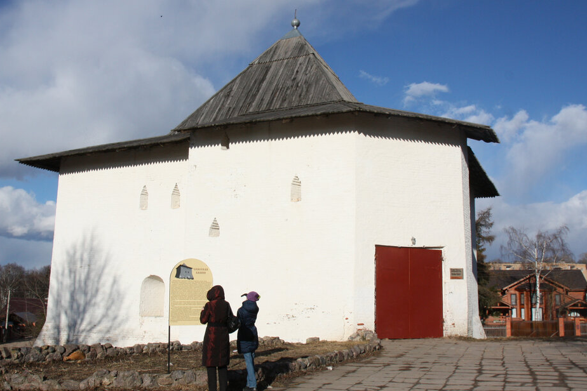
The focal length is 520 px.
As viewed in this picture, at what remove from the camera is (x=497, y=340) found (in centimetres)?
1262

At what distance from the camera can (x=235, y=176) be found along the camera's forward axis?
583 inches

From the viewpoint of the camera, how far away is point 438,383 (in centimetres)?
688

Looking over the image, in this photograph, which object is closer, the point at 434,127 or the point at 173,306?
the point at 173,306

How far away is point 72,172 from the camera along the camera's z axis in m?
18.9

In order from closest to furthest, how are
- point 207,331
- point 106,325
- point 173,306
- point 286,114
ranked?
1. point 207,331
2. point 173,306
3. point 286,114
4. point 106,325

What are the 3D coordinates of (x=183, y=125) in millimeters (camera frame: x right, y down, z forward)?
(-3571, -2294, 16876)

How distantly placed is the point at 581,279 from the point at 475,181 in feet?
151

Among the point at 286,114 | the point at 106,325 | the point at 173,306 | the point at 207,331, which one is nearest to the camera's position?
the point at 207,331

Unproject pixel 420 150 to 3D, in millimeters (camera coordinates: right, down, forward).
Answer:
(3417, -1228, 13927)

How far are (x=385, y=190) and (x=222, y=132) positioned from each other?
517 centimetres

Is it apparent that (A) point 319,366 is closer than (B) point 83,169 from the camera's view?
Yes

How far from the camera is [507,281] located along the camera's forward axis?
177ft

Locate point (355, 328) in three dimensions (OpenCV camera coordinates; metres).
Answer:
(1.48, 3.17, 12.41)

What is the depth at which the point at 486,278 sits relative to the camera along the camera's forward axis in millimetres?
34085

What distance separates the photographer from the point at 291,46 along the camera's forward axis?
1831 cm

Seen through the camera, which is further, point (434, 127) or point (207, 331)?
point (434, 127)

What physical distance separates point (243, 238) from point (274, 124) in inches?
130

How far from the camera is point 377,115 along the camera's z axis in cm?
1331

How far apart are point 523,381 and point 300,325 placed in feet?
23.1

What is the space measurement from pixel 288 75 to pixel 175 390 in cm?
1206

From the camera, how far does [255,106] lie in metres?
16.1

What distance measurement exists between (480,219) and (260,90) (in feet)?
78.5
